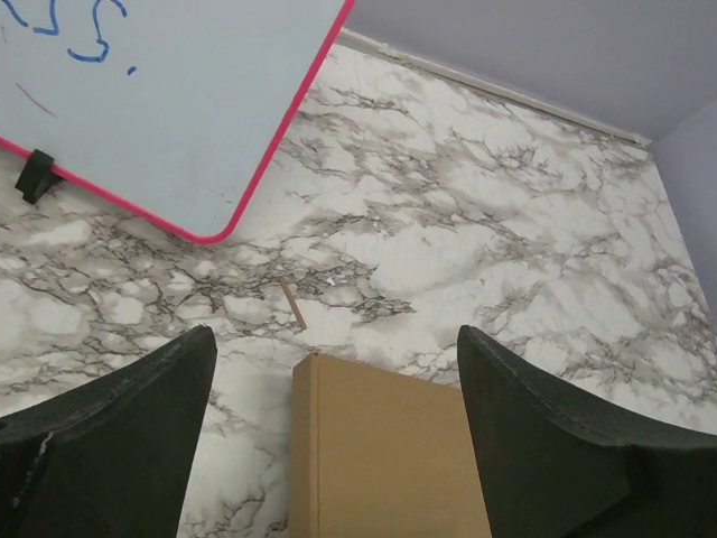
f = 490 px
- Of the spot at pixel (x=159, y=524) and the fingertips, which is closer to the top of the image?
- The fingertips are closer to the top edge than the spot at pixel (x=159, y=524).
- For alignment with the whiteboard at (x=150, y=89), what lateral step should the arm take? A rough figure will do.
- Around 132mm to the left.
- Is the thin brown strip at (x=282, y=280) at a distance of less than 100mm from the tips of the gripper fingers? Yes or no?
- No
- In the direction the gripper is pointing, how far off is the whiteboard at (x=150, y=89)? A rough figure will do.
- About 227mm.
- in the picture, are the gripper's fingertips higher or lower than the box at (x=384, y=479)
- The gripper's fingertips are higher in the picture.
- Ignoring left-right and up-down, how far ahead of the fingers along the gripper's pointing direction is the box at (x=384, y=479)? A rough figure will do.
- Looks like 23mm.
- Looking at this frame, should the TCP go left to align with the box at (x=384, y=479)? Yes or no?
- No
